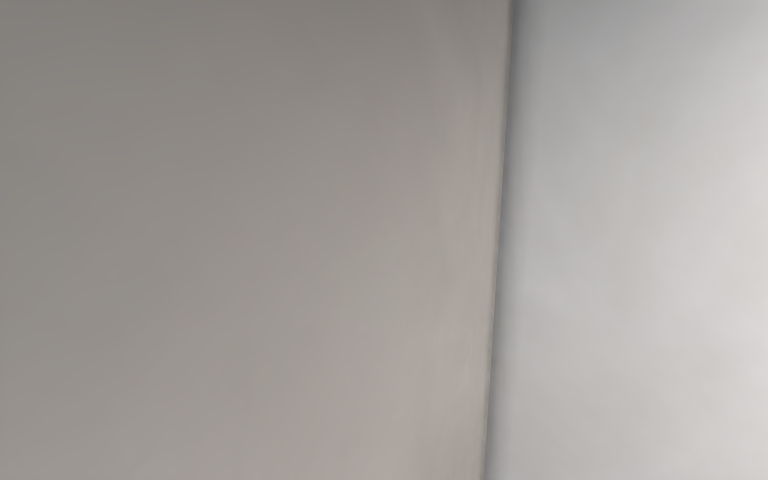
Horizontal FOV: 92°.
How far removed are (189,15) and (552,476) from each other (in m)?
0.792

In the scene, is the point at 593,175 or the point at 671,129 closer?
the point at 671,129

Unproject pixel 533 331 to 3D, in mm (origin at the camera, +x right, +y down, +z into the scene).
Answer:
(241, 147, 593)

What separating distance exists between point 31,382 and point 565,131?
1.838 feet

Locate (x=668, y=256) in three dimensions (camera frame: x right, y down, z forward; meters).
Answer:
(0.367, 0.021, 0.475)

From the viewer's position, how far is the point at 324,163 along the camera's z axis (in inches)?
8.33

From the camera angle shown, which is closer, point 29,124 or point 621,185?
point 29,124

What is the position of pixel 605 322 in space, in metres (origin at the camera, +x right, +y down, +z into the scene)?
(0.321, 0.120, 0.534)

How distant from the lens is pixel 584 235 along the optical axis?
520 mm

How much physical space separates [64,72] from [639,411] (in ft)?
2.307

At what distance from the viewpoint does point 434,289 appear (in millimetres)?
379

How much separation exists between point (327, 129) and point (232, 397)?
14.8 cm

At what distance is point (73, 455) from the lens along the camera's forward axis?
0.123 m

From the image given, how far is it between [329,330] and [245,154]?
12.2 centimetres

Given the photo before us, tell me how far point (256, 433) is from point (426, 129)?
0.255 metres

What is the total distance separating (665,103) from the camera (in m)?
0.440

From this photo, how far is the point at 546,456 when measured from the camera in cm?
63.5

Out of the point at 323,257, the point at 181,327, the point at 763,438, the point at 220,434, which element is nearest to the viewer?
the point at 181,327

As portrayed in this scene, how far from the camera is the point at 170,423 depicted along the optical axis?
151mm

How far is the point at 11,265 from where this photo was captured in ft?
0.342

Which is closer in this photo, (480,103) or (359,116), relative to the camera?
(359,116)

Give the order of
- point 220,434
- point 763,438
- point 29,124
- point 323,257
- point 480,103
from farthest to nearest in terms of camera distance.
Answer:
point 763,438
point 480,103
point 323,257
point 220,434
point 29,124

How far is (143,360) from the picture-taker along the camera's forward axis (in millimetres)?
139
